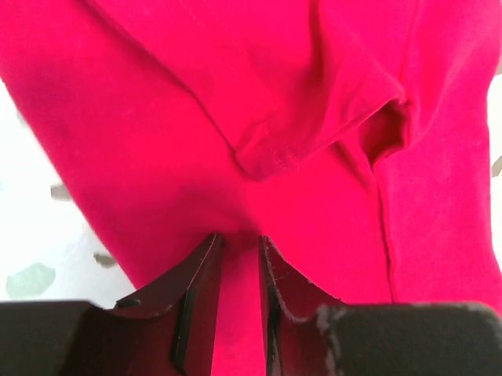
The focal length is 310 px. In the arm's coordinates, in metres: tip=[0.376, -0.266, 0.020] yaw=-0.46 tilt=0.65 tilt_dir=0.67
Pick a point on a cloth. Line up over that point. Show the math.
Cloth: at (318, 125)
Where the gripper would land: (236, 237)
Gap right in the picture ≈ 0.039 m
Gap up in the picture ≈ 0.055 m
Picture right, in the arm's axes = (cos(yaw), sin(yaw)) = (cos(-0.46), sin(-0.46)) = (0.896, -0.444)
Picture up, in the arm's axes = (-sin(yaw), cos(yaw)) = (0.444, 0.896)
Move = gap right · picture right + gap up · picture up = 0.039 · (0.896, -0.444) + 0.055 · (0.444, 0.896) = (0.059, 0.032) m
Goal = tip + move = (0.376, -0.266) + (0.059, 0.032) = (0.435, -0.234) m
Length of the move = √(0.059² + 0.032²) = 0.067 m
Lined up before moving (within 0.02 m)? 0.067 ≥ 0.02, so no
